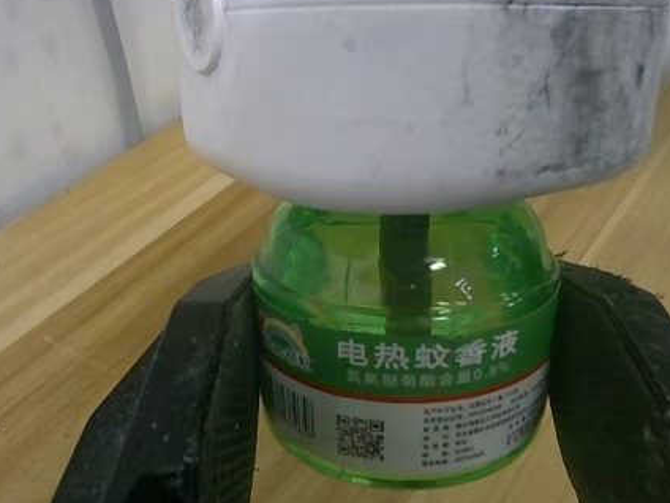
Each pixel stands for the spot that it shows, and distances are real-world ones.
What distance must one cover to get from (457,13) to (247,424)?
5.2 centimetres

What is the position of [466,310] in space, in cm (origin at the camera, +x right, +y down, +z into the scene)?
(1.5, 0.7, 7.1)

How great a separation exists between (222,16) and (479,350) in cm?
4.5

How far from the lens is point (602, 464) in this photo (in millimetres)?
71

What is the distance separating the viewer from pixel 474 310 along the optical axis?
7.1cm

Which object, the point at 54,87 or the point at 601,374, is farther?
the point at 54,87

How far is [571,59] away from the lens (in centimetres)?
5.5

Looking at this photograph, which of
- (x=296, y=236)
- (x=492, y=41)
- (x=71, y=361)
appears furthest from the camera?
(x=71, y=361)

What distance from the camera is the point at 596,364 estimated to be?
0.07 meters

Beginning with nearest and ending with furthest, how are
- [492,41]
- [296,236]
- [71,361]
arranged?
[492,41] → [296,236] → [71,361]

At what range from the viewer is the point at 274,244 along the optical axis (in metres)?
0.08

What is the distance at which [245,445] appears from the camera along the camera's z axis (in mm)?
76

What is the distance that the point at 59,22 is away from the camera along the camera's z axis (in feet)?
0.89

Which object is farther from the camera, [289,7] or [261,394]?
[261,394]

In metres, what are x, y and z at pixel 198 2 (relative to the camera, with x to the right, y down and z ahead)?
(-0.014, -0.025, 0.062)

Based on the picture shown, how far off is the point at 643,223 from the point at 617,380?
0.24 metres

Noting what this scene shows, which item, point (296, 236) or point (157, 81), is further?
point (157, 81)

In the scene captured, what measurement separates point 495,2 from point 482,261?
0.03m

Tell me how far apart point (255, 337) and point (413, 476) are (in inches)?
1.06

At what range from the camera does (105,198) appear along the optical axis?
0.31m

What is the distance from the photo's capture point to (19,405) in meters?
0.23

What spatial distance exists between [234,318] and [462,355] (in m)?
0.03

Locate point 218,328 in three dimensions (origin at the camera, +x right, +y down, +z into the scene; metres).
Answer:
(-0.013, 0.009, 0.073)
